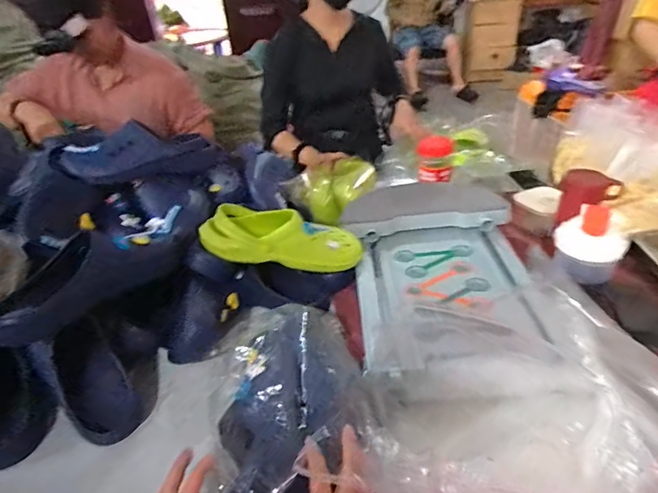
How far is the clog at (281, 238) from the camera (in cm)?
81.6
